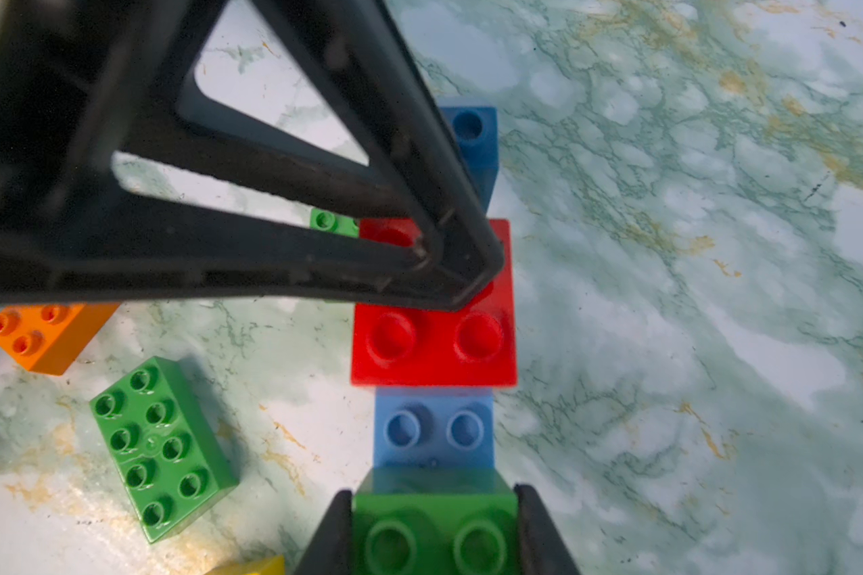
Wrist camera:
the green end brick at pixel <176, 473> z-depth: 182 millimeters
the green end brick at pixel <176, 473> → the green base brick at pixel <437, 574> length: 145 millimeters
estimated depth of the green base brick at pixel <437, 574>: 82 millimeters
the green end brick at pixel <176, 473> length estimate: 62 millimeters
